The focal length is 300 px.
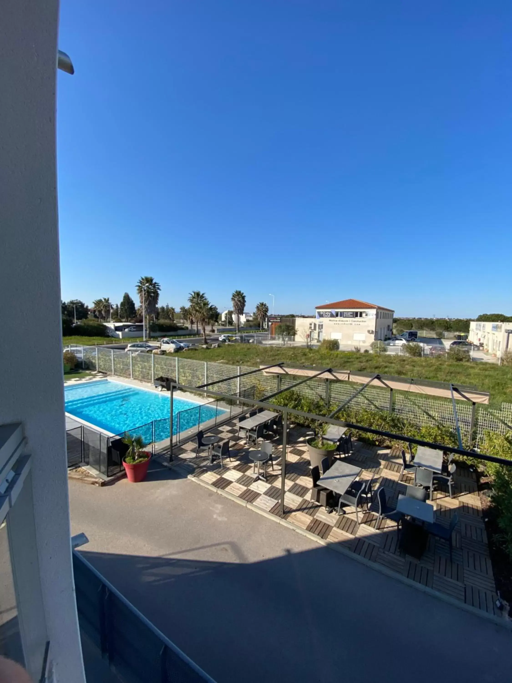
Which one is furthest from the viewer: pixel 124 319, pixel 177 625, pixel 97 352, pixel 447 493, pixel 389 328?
pixel 124 319

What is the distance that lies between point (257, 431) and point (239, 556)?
3829mm

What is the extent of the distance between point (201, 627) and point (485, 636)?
145 inches

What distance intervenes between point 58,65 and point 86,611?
17.3ft

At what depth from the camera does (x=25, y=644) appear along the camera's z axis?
1638 millimetres

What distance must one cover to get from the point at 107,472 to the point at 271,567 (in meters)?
4.52

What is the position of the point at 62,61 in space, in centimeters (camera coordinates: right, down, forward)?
(-135, -195, 207)

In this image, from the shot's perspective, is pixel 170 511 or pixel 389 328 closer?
pixel 170 511

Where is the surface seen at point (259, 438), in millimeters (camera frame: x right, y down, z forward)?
(118, 3048, 9352)

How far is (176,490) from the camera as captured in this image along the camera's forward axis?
6730 millimetres

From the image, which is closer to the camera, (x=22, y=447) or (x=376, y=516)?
(x=22, y=447)

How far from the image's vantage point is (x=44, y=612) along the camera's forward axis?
179cm

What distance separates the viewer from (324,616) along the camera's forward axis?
4.04 meters

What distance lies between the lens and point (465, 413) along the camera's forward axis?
851 centimetres

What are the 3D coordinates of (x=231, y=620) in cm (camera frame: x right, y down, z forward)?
(-33, 370, 394)

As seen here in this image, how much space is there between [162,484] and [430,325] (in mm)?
79687

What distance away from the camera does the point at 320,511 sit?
613 centimetres

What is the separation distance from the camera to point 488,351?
1471 inches

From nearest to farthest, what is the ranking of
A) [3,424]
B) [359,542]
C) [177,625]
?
1. [3,424]
2. [177,625]
3. [359,542]

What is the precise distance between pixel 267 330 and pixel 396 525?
67.7 meters

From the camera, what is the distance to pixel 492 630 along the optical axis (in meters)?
3.92

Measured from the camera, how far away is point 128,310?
230 feet

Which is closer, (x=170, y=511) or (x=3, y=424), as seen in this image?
(x=3, y=424)
